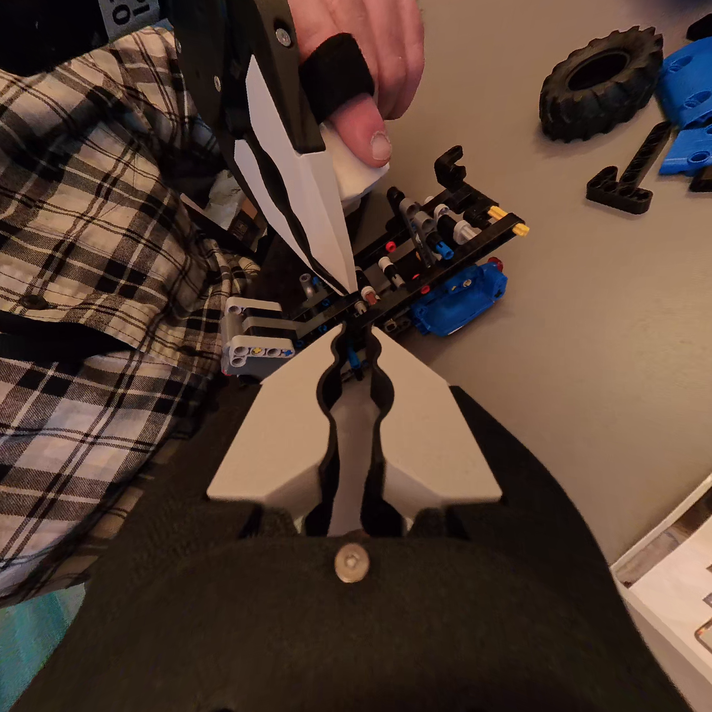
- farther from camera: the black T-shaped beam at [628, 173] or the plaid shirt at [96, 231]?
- The plaid shirt
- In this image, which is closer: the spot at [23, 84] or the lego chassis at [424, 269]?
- The lego chassis at [424, 269]
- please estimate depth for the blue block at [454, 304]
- 162 millimetres
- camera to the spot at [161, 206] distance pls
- 245 millimetres
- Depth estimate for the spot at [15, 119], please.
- 189 millimetres
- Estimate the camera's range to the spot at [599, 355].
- 133 millimetres
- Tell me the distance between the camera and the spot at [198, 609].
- 44 millimetres
